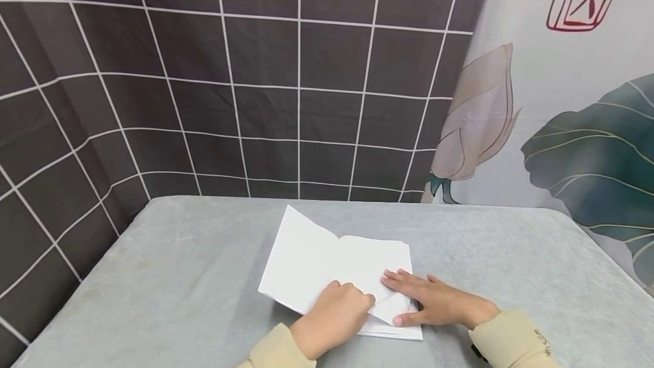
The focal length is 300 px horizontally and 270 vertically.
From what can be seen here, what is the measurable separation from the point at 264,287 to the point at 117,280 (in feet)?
0.998

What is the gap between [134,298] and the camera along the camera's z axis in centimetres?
51.1

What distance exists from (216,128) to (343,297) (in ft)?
1.469

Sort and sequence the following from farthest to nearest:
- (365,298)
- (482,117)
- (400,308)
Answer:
1. (482,117)
2. (400,308)
3. (365,298)

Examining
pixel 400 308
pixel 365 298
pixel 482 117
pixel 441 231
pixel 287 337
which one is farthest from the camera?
pixel 441 231

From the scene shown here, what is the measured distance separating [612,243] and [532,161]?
0.790ft

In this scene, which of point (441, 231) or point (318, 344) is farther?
point (441, 231)

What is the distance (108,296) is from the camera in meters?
0.514

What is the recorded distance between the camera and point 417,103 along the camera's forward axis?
584 mm

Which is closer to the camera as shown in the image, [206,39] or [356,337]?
[356,337]

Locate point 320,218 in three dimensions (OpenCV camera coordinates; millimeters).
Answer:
(-15, 88, 684)

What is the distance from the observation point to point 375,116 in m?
0.602

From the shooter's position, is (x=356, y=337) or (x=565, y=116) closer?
(x=356, y=337)

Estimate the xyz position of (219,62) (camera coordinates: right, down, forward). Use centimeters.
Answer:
(-19.3, -24.2, 53.6)

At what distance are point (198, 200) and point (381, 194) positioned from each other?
0.443m

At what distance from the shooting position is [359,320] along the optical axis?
414mm

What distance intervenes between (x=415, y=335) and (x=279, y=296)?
0.222m

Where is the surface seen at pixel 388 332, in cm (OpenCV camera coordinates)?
(9.4, 25.4, 46.4)

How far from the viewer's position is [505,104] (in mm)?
594

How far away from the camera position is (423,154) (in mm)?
657

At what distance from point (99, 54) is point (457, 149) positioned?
2.358 feet

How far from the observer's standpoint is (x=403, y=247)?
617 millimetres

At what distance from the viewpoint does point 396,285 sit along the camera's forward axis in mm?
514
